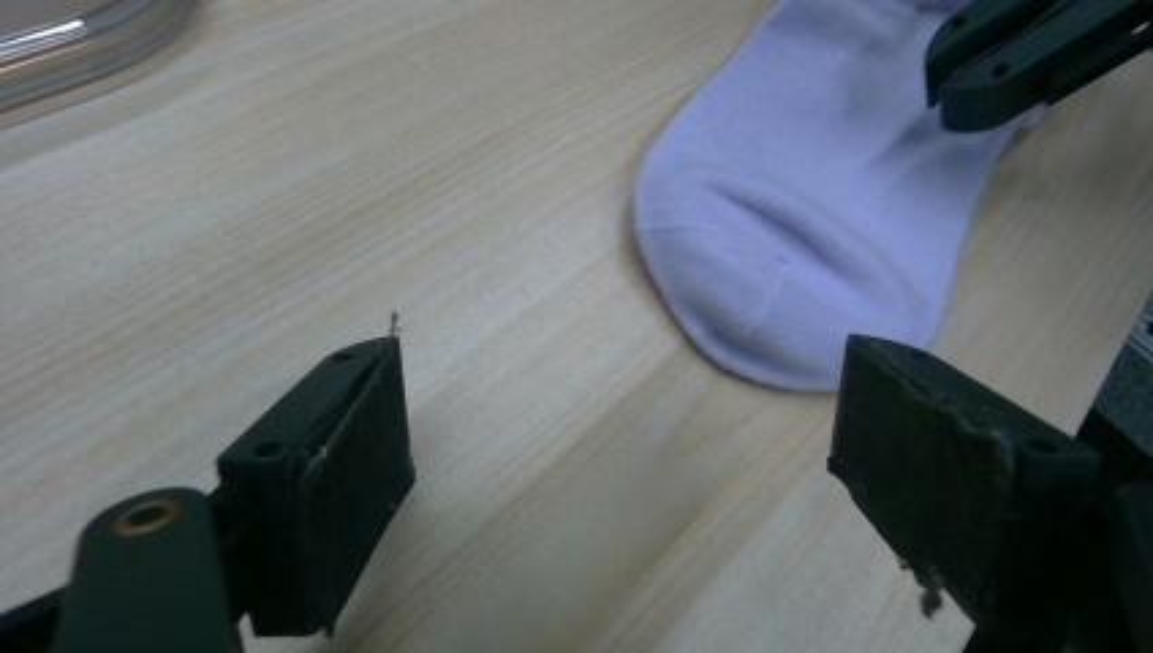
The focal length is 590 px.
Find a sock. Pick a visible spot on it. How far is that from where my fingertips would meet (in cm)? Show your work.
Where the fingertips would meet: at (627, 366), depth ≈ 11.4 cm
Sock: at (811, 186), depth ≈ 15.5 cm
Ahead = object depth − fingertip depth = 15.5 − 11.4 = 4.1 cm
Right of the fingertips ≈ 5.2 cm
Down from the fingertips ≈ -4.4 cm
Distance = √(ahead² + right² + down²) = √(4.1² + 5.2² + (-4.4)²) = 8.0 cm
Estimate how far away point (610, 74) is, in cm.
17.0
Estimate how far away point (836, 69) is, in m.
0.18
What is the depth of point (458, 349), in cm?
12.2
